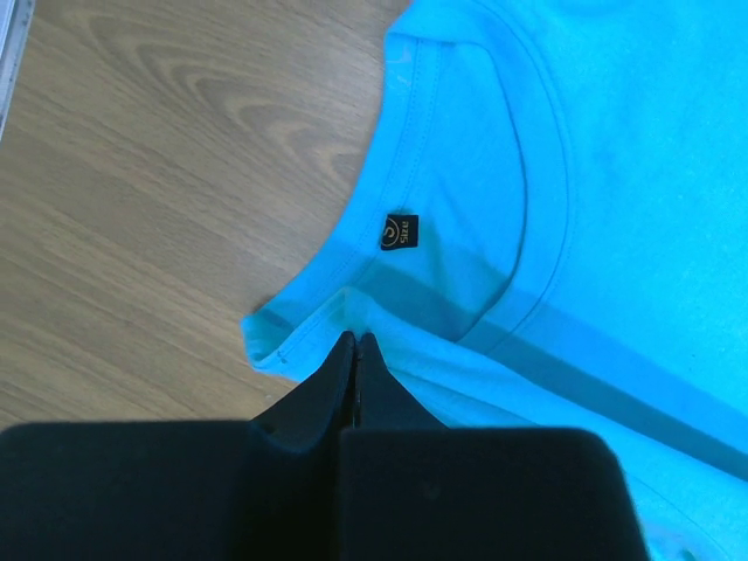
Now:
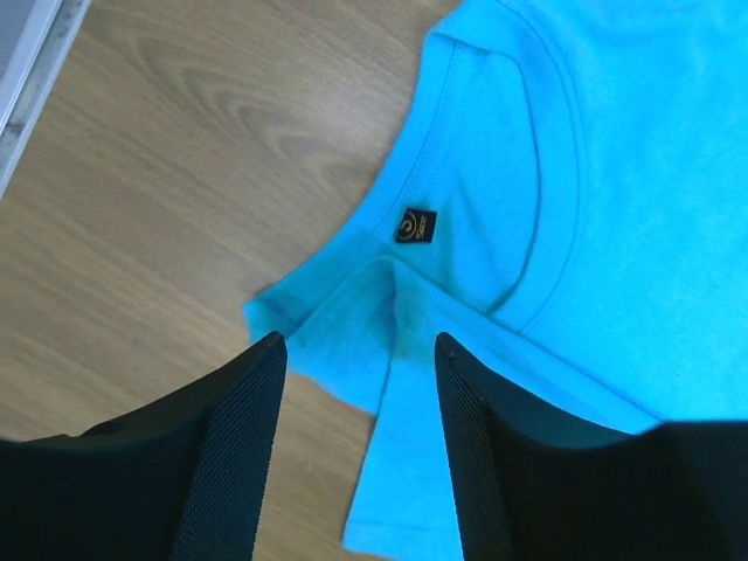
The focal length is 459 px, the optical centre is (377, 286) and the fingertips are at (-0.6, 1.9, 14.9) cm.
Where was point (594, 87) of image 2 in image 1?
[572, 64]
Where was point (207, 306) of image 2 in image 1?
[192, 286]
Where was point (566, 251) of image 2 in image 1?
[560, 241]
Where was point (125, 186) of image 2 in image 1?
[98, 171]
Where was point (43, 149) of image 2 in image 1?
[16, 140]
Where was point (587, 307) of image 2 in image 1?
[587, 297]
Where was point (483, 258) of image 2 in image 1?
[472, 256]
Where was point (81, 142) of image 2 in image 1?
[50, 130]
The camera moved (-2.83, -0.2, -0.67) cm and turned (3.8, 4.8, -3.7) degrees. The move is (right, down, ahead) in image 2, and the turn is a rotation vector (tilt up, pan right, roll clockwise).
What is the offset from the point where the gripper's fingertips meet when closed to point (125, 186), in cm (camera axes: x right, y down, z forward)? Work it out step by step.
Match in image 1: (98, 171)
Lens distortion: small
Without the rotation = (98, 171) rotated by (-3.8, -4.8, 3.7) degrees = (55, 178)
Shift in x = 55 − 125 = -70 px
Pixels from centre = 55 − 377 = -322 px
Depth = (focal length × move right − pixels from centre × move ahead) / shift = (459 × (-2.83) − (-322) × (-0.67)) / (-70) = (-1298.97 − 215.74) / (-70) = -1514.71 / (-70) = 21.6 cm
Right of the camera = (x − centre x) × depth / focal length = (125 − 377) × 21.6 / 459 = -11.9 cm
Down from the camera = (y − centre y) × depth / focal length = (186 − 286) × 21.6 / 459 = -4.7 cm
From the fingertips = (right, down, depth) − fingertips = (-11.9, -4.7, 21.6) − (-0.6, 1.9, 14.9) = (-11.3, -6.6, 6.7) cm
If I closed now, would that point be between the fingertips? no
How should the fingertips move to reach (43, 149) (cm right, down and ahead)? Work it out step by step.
Match in image 1: (16, 140)
Lens distortion: small
Without the rotation = (16, 140) rotated by (-3.8, -4.8, 3.7) degrees = (-32, 138)
Shift in x = -32 − 43 = -75 px
Pixels from centre = -32 − 377 = -409 px
Depth = (focal length × move right − pixels from centre × move ahead) / shift = (459 × (-2.83) − (-409) × (-0.67)) / (-75) = (-1298.97 − 274.03) / (-75) = -1573 / (-75) = 21.0 cm
Right of the camera ≈ -15.5 cm
Down from the camera ≈ -6.3 cm
From the fingertips = (right, down, depth) − fingertips = (-15.5, -6.3, 21.0) − (-0.6, 1.9, 14.9) = (-14.9, -8.2, 6.1) cm
If I closed now, would that point be between the fingertips? no
